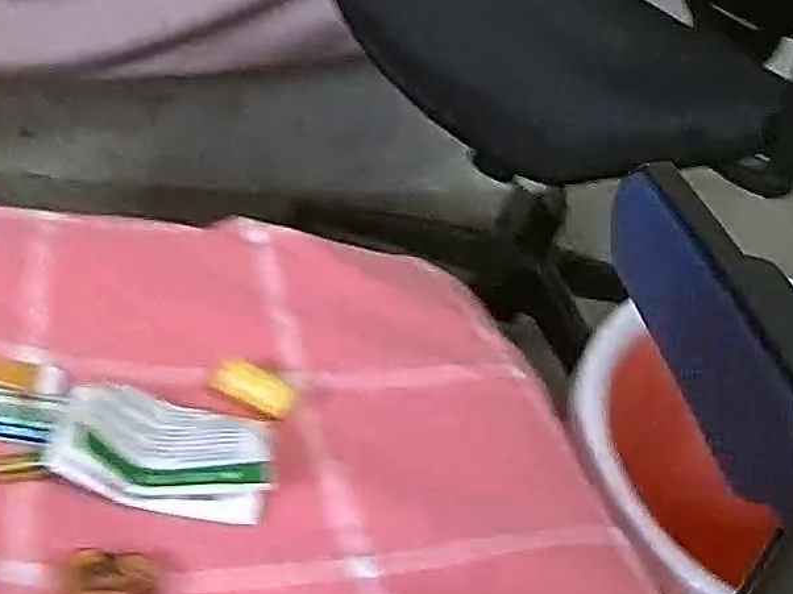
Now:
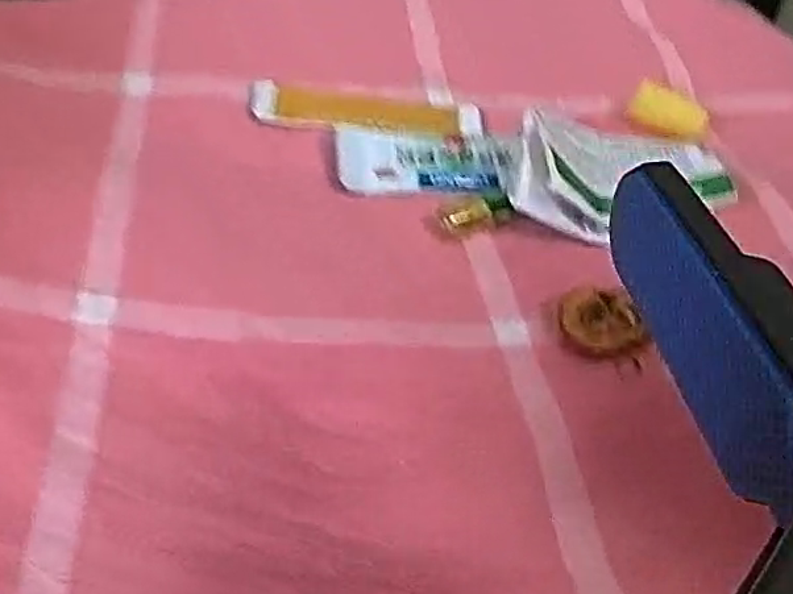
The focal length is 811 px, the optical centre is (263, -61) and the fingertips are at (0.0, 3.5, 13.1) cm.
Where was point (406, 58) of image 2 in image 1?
[13, 314]
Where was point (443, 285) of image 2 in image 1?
out of view
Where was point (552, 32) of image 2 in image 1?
[172, 298]
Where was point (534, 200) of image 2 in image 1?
[69, 465]
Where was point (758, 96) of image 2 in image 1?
[373, 373]
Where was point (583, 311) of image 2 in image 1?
[85, 567]
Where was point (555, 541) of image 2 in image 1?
out of view
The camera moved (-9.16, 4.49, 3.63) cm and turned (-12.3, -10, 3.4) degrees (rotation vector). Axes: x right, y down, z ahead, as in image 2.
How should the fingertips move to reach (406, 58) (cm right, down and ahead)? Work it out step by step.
Match in image 1: (13, 314)
Lens distortion: too large to triangulate
Depth by eye ≈ 29.3 cm
Right of the camera = (x - centre x) * depth / focal length = (406 - 263) * 29.3 / 811 = 5.2 cm
Down from the camera = (y - centre y) * depth / focal length = (58 - (-61)) * 29.3 / 811 = 4.3 cm
From the fingertips = (right, down, depth) - fingertips = (5.2, 4.3, 29.3) - (0.0, 3.5, 13.1) = (5.2, 0.8, 16.2) cm
Is that point where the fingertips would close? no
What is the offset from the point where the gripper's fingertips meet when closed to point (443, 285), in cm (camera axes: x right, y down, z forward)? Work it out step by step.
Match in image 1: out of view, so can't triangulate
Depth by eye ≈ 19.9 cm
Right of the camera ≈ 4.8 cm
Down from the camera ≈ 9.2 cm
From the fingertips = (right, down, depth) - fingertips = (4.8, 9.2, 19.9) - (0.0, 3.5, 13.1) = (4.8, 5.7, 6.8) cm
Is that point where the fingertips would close? no
